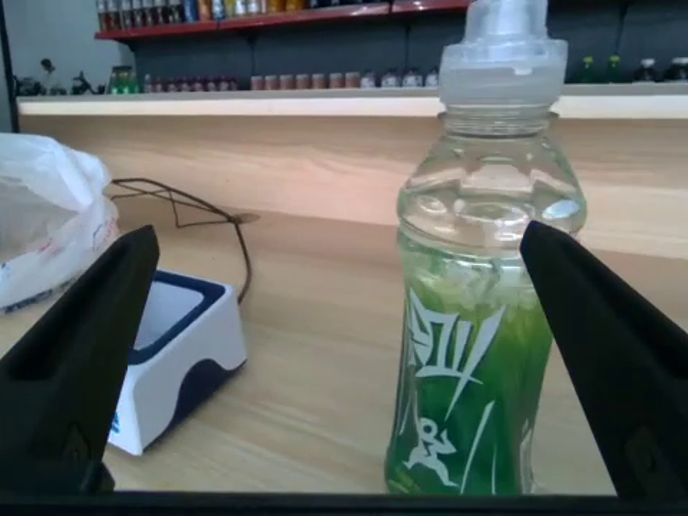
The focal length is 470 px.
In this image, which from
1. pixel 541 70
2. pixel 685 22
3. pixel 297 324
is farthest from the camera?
pixel 685 22

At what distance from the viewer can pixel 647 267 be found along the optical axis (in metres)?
0.483

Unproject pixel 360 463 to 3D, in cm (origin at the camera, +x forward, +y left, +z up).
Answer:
(27.8, -0.9, -12.2)

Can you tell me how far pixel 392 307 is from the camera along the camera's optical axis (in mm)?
435

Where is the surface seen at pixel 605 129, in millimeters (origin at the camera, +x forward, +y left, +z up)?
(473, -251, 124)

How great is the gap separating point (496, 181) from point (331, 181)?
49.2 centimetres

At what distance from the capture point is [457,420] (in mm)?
176

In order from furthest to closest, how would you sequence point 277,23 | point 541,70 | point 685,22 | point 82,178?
point 277,23 > point 685,22 > point 82,178 > point 541,70

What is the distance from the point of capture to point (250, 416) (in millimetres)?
314

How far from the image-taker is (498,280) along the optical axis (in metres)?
0.151

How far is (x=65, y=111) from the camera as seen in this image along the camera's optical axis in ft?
2.184

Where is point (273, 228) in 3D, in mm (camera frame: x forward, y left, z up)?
(630, 98, 39)

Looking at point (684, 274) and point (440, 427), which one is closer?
point (440, 427)

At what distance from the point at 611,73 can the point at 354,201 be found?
1.428 metres

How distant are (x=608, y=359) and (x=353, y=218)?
0.558 metres

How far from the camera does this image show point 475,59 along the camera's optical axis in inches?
5.99

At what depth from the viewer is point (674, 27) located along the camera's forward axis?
156.8cm

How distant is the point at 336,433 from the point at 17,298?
1.135 feet

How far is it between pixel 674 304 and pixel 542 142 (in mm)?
353

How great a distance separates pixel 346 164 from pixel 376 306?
245mm

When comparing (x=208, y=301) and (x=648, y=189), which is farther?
(x=648, y=189)

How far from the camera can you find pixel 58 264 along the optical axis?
456 millimetres

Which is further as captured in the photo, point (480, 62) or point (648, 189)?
point (648, 189)
